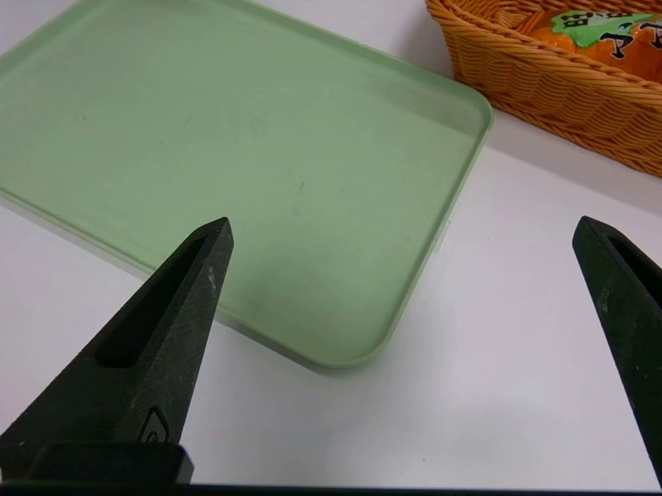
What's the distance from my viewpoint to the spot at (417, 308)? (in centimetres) 29.4 centimetres
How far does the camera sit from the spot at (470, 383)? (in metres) 0.270 metres
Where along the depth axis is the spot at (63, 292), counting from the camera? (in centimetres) 29.7 centimetres
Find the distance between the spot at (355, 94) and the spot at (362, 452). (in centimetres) 28.2 centimetres
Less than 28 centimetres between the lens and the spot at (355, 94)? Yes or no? no
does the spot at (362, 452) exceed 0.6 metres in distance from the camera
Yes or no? no
